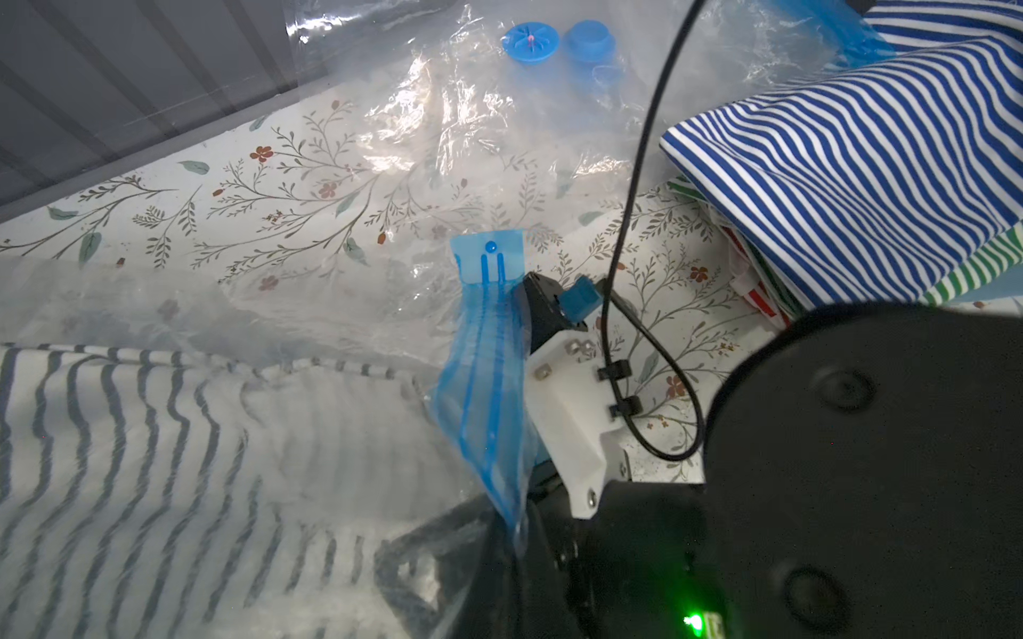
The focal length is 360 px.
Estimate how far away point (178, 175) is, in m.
0.314
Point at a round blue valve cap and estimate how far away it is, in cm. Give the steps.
Pixel: (530, 43)
Opposite edges: (508, 54), (556, 30)
Size in the image = sqrt((556 - 508)^2 + (54 - 30)^2) = 54 px
Real size: about 5.5 cm
Depth = focal length * real size / size in the image = 360 * 5.5 / 54 = 36.7 cm
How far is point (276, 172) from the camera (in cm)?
31.7
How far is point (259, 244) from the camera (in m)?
0.293
